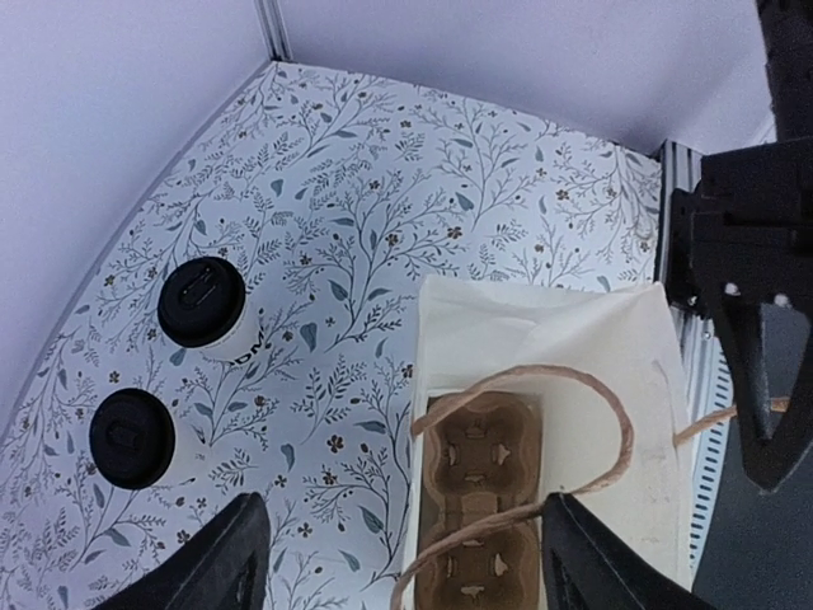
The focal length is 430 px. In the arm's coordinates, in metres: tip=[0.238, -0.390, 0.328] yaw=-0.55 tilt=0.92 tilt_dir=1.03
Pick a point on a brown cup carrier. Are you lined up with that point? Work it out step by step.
Brown cup carrier: at (489, 489)
Going straight down, the gripper lands at: (409, 507)
Offset right in the picture ≈ 0.071 m
Offset up in the picture ≈ 0.014 m
Picture right, in the arm's axes = (cos(yaw), sin(yaw)) = (cos(-0.55), sin(-0.55)) = (0.853, -0.523)
Picture up, in the arm's axes = (-sin(yaw), cos(yaw)) = (0.523, 0.853)
Move = offset right × picture right + offset up × picture up = 0.071 × (0.853, -0.523) + 0.014 × (0.523, 0.853) = (0.068, -0.025) m
New position = tip + move = (0.238, -0.390) + (0.068, -0.025) = (0.306, -0.415) m
Distance to move = √(0.068² + (-0.025)²) = 0.072 m
Lined up (within 0.02 m)? 0.072 ≥ 0.02, so no
